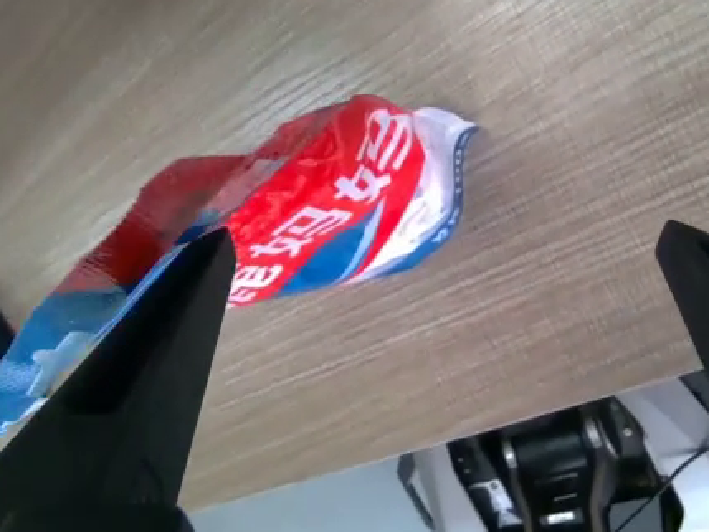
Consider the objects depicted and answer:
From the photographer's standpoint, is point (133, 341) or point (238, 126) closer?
point (133, 341)

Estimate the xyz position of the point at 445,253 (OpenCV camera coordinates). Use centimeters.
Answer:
(4.4, -0.6, 25.4)

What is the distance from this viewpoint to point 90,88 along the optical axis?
12.58 inches

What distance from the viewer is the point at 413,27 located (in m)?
0.23

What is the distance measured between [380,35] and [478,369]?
163 mm

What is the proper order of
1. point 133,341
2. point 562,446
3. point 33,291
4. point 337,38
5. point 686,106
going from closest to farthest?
point 133,341 < point 686,106 < point 337,38 < point 33,291 < point 562,446

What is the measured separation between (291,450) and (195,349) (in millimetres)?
250

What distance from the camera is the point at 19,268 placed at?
39.4 centimetres

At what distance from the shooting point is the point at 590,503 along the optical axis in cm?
87.1

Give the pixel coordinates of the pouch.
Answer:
[321, 223]

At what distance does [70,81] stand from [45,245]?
4.44 inches

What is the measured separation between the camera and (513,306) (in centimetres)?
24.8

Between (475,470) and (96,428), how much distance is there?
0.99 metres

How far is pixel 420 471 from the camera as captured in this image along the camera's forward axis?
101.3 centimetres

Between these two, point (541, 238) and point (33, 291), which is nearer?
point (541, 238)

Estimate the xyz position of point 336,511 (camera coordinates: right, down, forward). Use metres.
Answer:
(-0.041, 0.590, 1.295)

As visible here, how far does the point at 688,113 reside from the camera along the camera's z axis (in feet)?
0.65

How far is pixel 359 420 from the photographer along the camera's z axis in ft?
1.00
